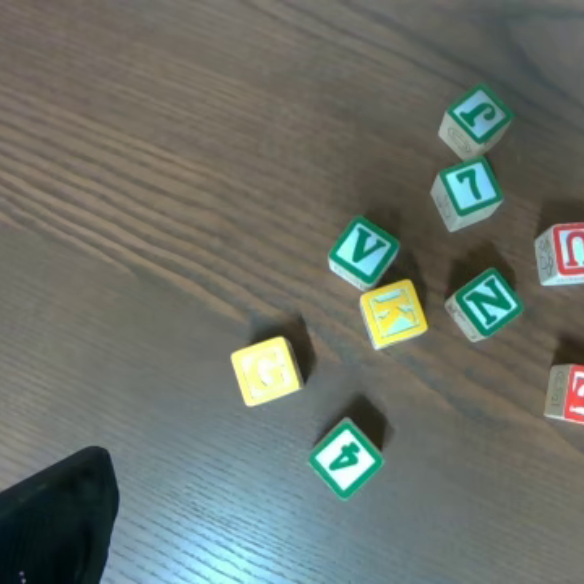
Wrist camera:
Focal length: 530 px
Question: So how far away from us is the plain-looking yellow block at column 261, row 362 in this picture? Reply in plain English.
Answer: Estimated at 282 mm.

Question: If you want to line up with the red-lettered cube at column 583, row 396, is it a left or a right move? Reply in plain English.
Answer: The red-lettered cube at column 583, row 396? right.

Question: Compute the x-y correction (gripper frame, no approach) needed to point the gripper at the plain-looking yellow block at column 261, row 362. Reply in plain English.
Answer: Move the gripper 55 mm to the left and 85 mm down.

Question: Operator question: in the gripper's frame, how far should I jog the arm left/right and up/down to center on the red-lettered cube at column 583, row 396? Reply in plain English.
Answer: To line the gripper up with the red-lettered cube at column 583, row 396 in its own frame, it should move 118 mm to the right and 102 mm down.

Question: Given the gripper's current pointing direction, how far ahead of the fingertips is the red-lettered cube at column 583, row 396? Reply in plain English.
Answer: Around 159 mm forward.

